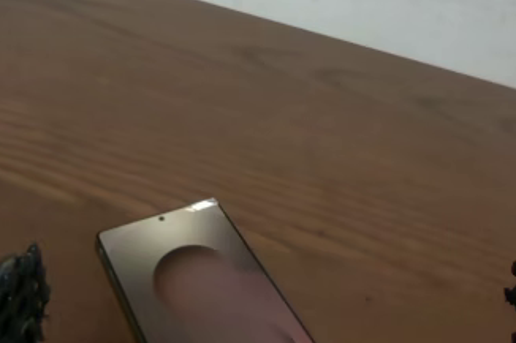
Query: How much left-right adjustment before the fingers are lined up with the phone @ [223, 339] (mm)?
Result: 34mm left.
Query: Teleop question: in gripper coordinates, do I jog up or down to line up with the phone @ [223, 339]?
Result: Down.
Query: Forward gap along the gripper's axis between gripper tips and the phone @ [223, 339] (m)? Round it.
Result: Roughly 0.11m.
